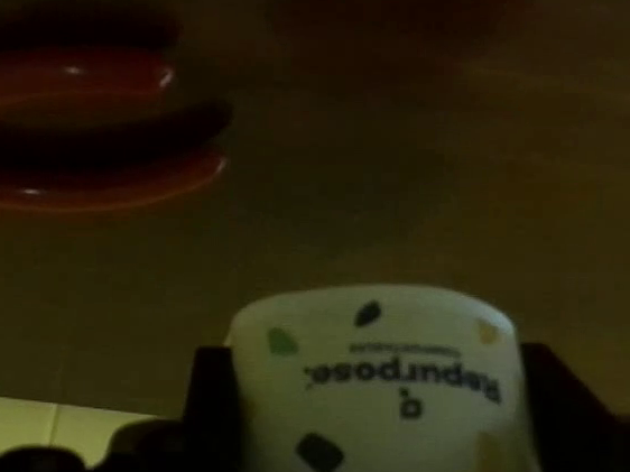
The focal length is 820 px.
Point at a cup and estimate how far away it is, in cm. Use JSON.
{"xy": [377, 363], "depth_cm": 13.5}
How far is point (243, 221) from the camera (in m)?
0.22
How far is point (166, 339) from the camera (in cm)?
29.0
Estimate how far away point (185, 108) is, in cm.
18.0
